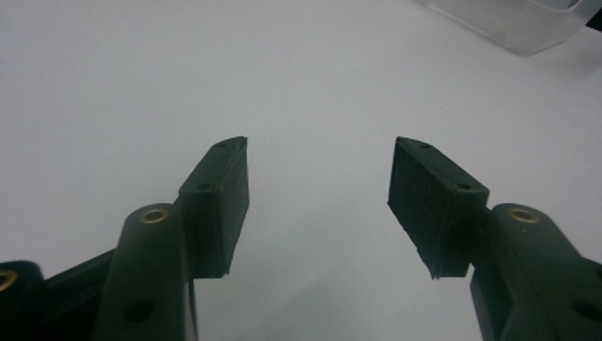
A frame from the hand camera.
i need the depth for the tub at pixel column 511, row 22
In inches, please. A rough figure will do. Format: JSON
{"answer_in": 14}
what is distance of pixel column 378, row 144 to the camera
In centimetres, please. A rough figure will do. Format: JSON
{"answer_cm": 22}
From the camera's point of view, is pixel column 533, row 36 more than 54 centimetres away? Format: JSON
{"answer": false}
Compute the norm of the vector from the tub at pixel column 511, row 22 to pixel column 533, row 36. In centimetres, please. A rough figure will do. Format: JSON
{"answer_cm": 3}
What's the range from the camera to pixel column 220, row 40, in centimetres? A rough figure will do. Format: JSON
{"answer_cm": 29}
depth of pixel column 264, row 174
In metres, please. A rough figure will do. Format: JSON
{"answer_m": 0.19}
